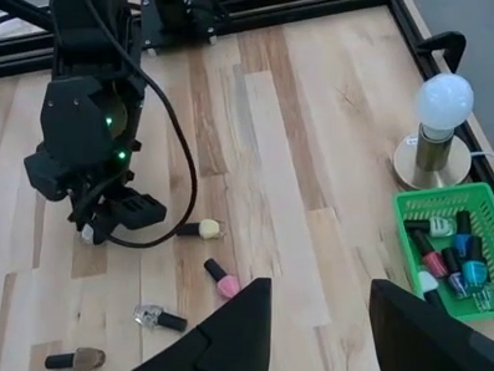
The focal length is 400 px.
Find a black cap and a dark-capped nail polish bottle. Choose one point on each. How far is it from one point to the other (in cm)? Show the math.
Black cap: at (463, 216), depth ≈ 49.5 cm
Dark-capped nail polish bottle: at (429, 257), depth ≈ 47.1 cm
Difference across the image ≈ 7.0 cm
Depth difference = 49.5 − 47.1 = 2.4 cm
Distance = √(difference across the image² + depth difference²) = √(7.0² + 2.4²) = 7.4 cm
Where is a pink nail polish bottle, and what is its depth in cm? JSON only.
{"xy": [225, 279], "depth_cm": 48.7}
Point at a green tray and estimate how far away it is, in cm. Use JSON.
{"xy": [422, 204], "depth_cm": 48.2}
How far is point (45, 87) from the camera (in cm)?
67.9
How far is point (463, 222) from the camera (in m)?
0.49
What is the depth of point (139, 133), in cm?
61.9
